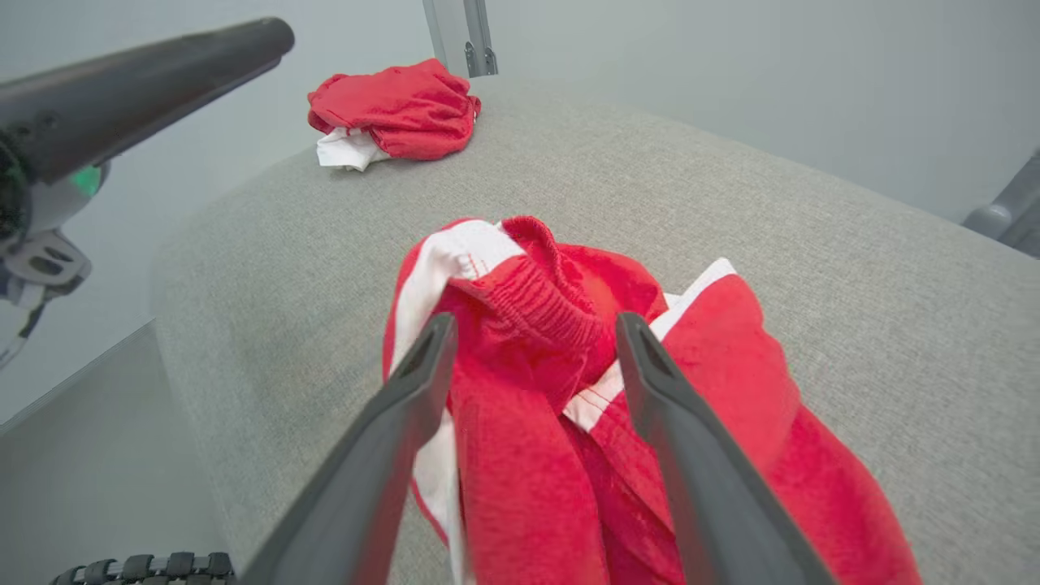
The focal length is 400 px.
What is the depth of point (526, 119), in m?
0.43
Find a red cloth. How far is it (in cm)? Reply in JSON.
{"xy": [406, 104], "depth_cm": 37.5}
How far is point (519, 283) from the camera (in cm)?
12.9
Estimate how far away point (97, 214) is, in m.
0.61
